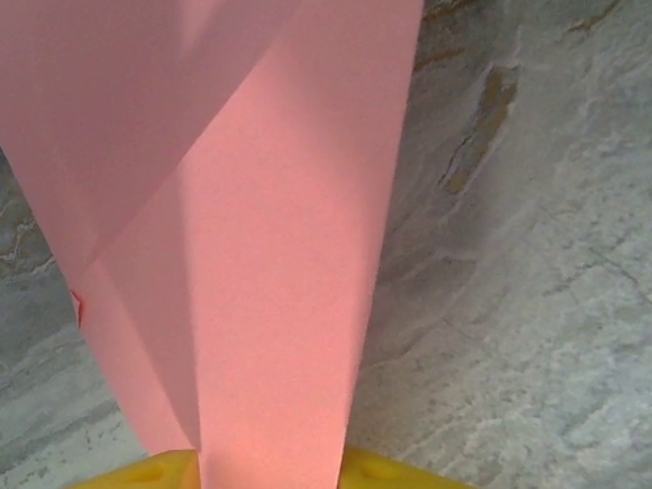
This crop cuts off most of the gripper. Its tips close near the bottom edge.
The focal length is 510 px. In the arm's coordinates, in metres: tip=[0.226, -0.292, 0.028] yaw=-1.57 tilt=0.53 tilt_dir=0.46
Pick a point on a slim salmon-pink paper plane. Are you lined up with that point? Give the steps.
Slim salmon-pink paper plane: at (196, 122)
Going straight down, the gripper lands at: (258, 476)
Gap right in the image ≈ -0.012 m
Gap up in the image ≈ 0.065 m
Image right, in the arm's axes = (cos(yaw), sin(yaw)) = (cos(-1.57), sin(-1.57)) = (0.001, -1.000)
Image up, in the arm's axes = (-sin(yaw), cos(yaw)) = (1.000, 0.001)
Move = gap right × image right + gap up × image up = -0.012 × (0.001, -1.000) + 0.065 × (1.000, 0.001) = (0.065, 0.012) m
Target = tip + move = (0.226, -0.292) + (0.065, 0.012) = (0.291, -0.280) m
Length of the move = √(0.065² + 0.012²) = 0.066 m
Lined up (within 0.02 m)? 0.066 ≥ 0.02, so no
